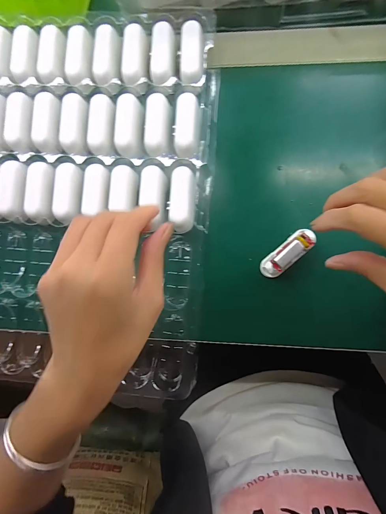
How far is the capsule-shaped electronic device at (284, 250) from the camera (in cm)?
27.1
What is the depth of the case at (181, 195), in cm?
27.9
